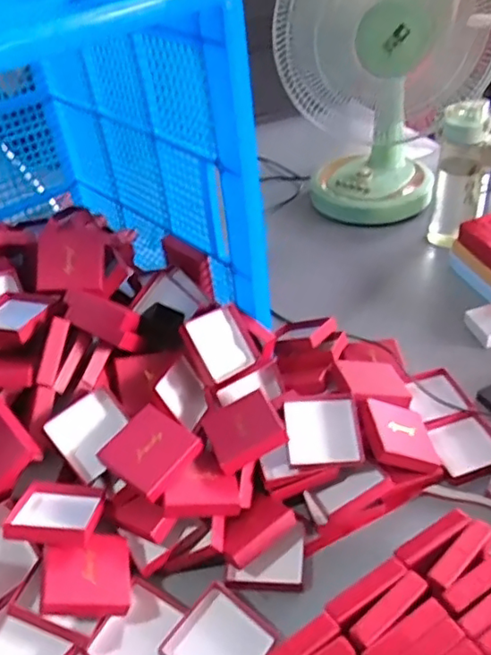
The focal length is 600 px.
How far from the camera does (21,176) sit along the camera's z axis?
1122 millimetres

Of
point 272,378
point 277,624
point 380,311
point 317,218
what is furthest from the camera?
point 317,218

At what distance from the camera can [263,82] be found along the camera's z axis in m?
1.643

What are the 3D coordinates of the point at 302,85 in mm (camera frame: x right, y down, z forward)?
(113, -477, 1192)

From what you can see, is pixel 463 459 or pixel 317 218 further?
pixel 317 218

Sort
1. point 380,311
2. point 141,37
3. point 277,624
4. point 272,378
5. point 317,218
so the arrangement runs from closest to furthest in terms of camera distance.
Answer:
point 277,624 < point 141,37 < point 272,378 < point 380,311 < point 317,218

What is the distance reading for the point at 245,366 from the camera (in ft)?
2.797

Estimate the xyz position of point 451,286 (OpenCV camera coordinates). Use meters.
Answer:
(0.389, -0.076, 1.129)

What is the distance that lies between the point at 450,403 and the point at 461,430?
0.166 feet

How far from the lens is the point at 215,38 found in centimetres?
63.3

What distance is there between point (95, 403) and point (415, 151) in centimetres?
122.0

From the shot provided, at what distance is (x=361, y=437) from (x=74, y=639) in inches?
15.65

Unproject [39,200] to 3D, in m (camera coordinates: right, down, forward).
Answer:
(-0.395, -0.242, 1.153)

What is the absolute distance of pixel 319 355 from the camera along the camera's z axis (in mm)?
920

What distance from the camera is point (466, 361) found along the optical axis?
997mm

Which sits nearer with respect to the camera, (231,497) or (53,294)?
(231,497)

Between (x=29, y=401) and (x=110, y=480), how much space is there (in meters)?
0.144

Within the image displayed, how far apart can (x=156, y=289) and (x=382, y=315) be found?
456 millimetres

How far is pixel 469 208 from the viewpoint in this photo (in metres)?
1.170

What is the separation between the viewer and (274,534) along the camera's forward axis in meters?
0.702

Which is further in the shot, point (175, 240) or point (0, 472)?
point (175, 240)

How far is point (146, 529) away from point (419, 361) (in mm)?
576

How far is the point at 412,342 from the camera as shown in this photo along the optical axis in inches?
41.52
